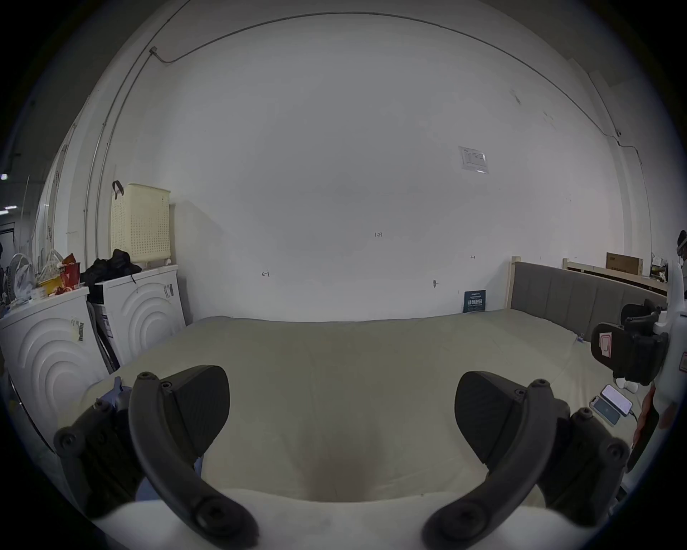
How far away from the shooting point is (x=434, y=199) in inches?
41.24

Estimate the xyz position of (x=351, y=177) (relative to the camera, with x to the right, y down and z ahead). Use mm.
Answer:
(39, -540, 1031)

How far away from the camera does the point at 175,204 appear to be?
40.75 inches

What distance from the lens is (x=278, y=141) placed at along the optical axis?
99.3 cm

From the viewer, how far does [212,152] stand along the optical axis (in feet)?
3.249

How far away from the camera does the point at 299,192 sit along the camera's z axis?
41.09 inches

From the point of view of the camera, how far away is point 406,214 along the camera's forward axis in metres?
1.062

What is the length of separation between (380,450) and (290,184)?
1.191 meters

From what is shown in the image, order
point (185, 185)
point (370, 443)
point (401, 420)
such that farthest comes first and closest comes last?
1. point (185, 185)
2. point (401, 420)
3. point (370, 443)

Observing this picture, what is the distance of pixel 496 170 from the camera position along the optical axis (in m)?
1.004

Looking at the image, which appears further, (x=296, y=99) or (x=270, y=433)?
(x=296, y=99)

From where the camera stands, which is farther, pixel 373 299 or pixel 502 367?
pixel 373 299

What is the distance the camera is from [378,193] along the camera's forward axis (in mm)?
1046

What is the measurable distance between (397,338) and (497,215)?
1050mm

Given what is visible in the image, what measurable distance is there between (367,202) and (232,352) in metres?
0.980

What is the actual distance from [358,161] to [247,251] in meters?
0.818

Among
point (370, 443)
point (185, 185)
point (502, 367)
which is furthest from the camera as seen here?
point (185, 185)

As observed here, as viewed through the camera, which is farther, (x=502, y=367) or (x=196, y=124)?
(x=196, y=124)

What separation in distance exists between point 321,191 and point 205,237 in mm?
778

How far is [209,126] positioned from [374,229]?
4.460 feet

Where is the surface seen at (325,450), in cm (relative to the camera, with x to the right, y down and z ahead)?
(-4.0, 36.5, 32.1)

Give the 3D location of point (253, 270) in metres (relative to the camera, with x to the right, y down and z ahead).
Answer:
(-0.526, -0.033, 1.107)

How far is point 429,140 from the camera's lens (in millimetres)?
989
